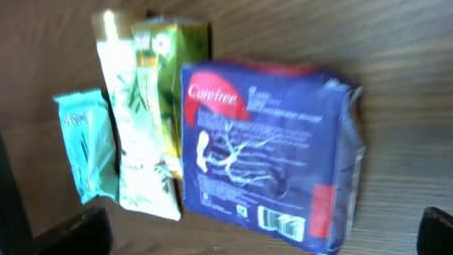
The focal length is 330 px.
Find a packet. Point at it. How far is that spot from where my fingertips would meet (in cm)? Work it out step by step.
Where the fingertips would meet: pixel (261, 224), depth ~ 9.5 cm
Packet: pixel (83, 114), depth ~ 35.5 cm
Ahead = object depth - fingertip depth = 35.5 - 9.5 = 26.0 cm
Right of the fingertips ~ -19.6 cm
Down from the fingertips ~ -2.4 cm
Straight-line distance = sqrt(ahead**2 + right**2 + down**2) = sqrt(26.0**2 + (-19.6)**2 + (-2.4)**2) = 32.6 cm
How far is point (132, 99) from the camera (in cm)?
28.9
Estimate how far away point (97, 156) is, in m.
0.351
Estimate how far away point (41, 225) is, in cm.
49.9
